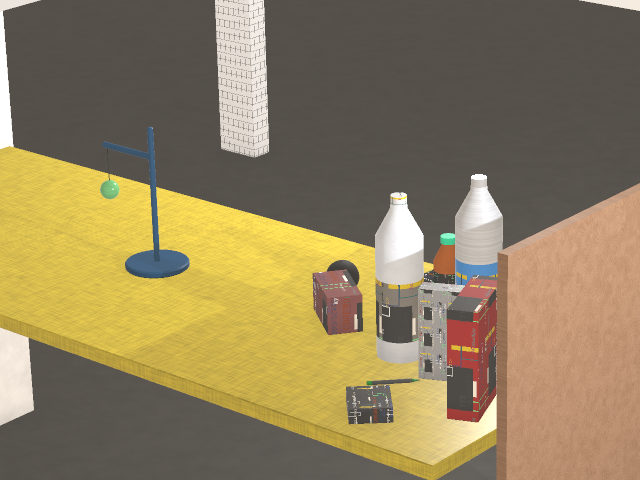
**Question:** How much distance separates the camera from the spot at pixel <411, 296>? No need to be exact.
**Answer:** ~4.0 m

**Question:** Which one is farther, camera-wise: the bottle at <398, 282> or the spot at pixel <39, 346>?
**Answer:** the spot at pixel <39, 346>

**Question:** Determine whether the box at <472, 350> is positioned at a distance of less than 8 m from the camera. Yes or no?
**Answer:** yes

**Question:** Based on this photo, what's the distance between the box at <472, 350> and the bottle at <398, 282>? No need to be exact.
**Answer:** ~0.3 m

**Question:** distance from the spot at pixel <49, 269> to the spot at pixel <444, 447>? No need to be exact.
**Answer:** ~1.1 m

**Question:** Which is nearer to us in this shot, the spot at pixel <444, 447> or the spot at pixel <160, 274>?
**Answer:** the spot at pixel <444, 447>

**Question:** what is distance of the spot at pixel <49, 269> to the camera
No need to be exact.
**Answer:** ~4.5 m

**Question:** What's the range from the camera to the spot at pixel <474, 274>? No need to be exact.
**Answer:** ~4.1 m

